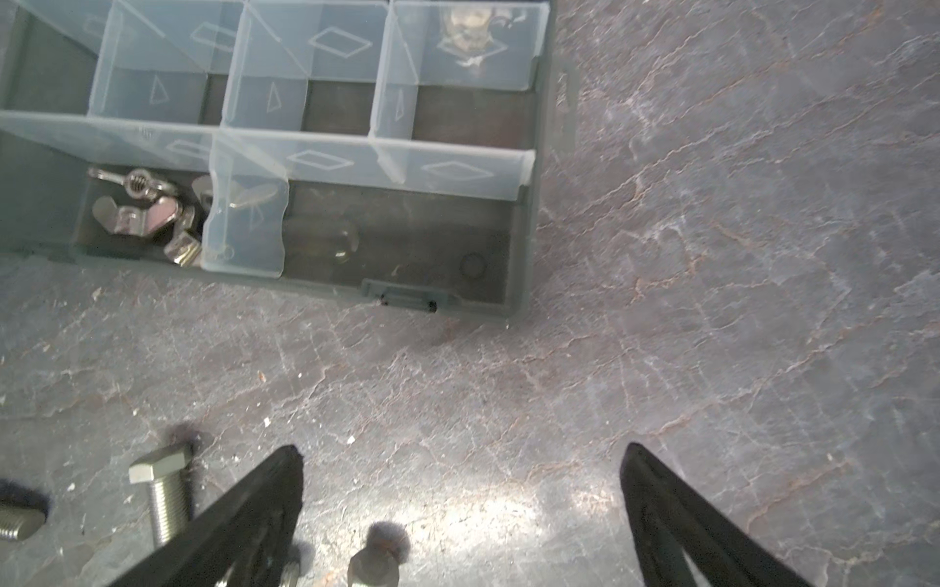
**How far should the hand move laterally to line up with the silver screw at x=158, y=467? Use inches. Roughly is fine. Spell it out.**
left: six inches

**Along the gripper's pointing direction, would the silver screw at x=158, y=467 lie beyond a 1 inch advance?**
yes

